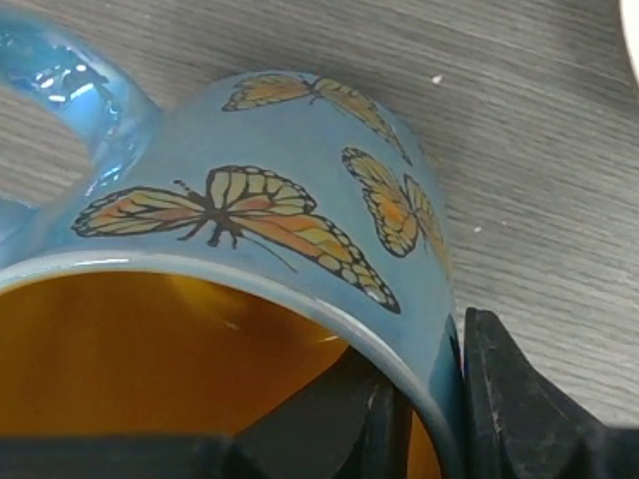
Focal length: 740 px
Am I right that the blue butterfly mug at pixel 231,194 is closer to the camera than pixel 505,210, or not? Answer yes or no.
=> yes
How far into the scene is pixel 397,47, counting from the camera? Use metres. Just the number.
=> 0.209
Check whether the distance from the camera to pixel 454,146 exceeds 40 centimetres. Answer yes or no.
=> no
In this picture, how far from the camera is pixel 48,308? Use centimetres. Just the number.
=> 13.7
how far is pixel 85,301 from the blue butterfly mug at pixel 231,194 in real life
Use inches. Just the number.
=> 2.0
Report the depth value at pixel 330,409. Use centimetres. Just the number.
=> 9.2
